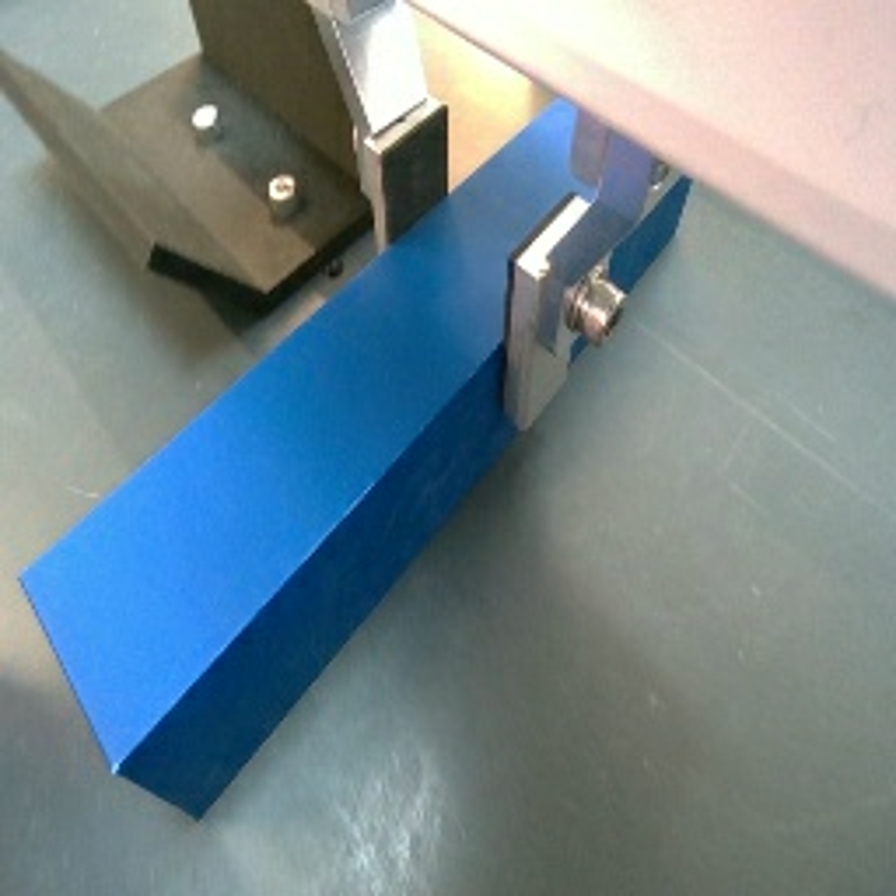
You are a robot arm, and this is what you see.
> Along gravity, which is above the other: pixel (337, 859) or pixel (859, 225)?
Pixel (859, 225).
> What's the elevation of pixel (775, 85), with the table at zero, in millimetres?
101 millimetres.
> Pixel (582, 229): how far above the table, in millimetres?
58 millimetres.
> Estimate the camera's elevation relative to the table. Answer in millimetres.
128 millimetres.
